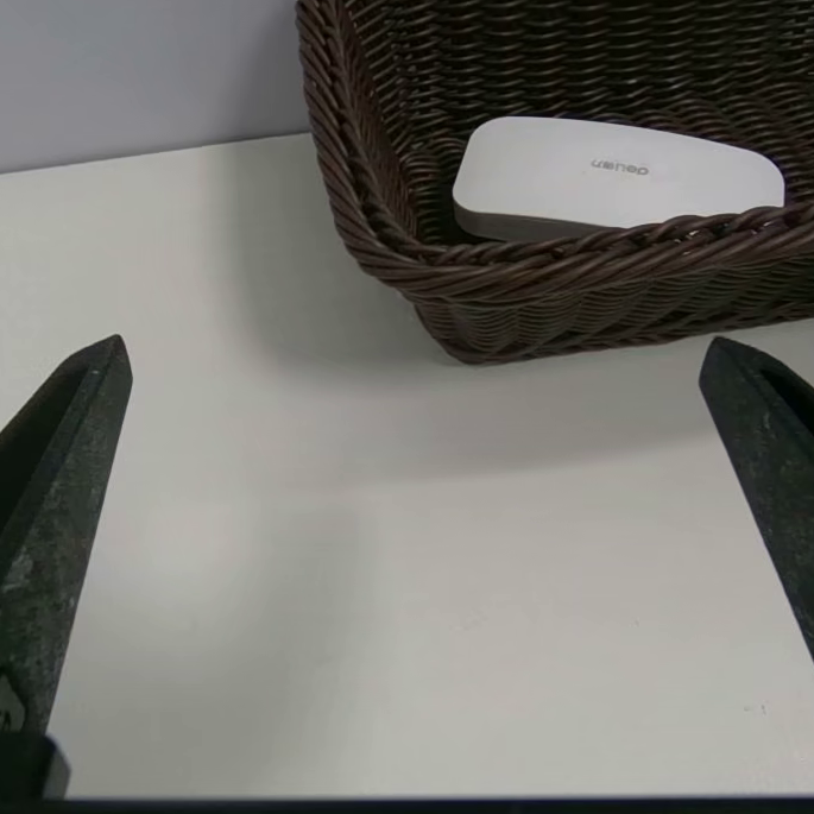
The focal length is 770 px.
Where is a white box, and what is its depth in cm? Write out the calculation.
Pixel: (616, 178)
Edge pixels: (455, 179), (783, 179)
Span in the image = 783 - 455 = 328 px
Physical span: about 13.1 cm
Distance from the camera = focal length * physical span / span in the image = 770 * 13.1 / 328 = 30.8 cm
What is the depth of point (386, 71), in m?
0.347
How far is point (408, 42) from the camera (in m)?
0.348
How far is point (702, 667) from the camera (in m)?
0.245
